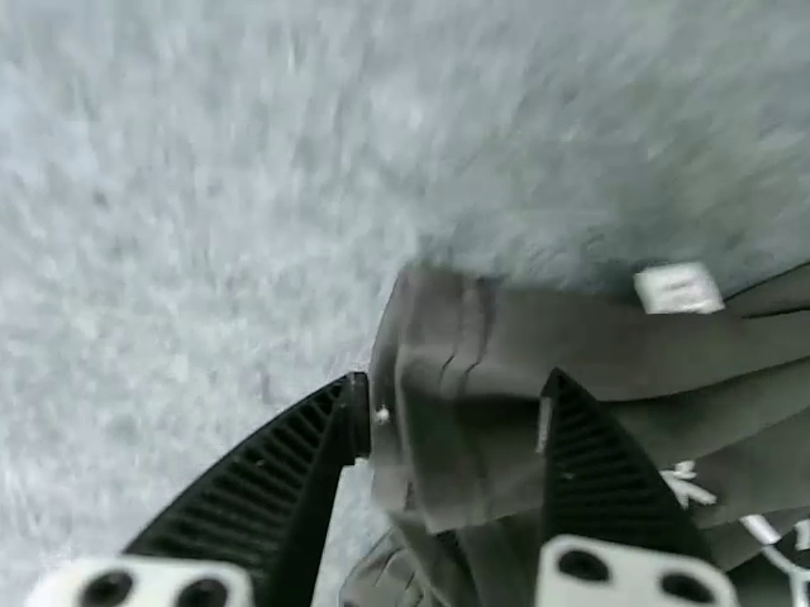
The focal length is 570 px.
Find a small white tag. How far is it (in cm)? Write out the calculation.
Position in the image: (679, 287)
Edge pixels: (635, 288), (718, 288)
Size in the image = 718 - 635 = 83 px
Real size: about 2.2 cm
Distance = focal length * real size / size in the image = 570 * 2.2 / 83 = 15.1 cm
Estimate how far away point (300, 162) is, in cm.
14.3
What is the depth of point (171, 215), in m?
0.151
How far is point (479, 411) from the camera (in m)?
0.157
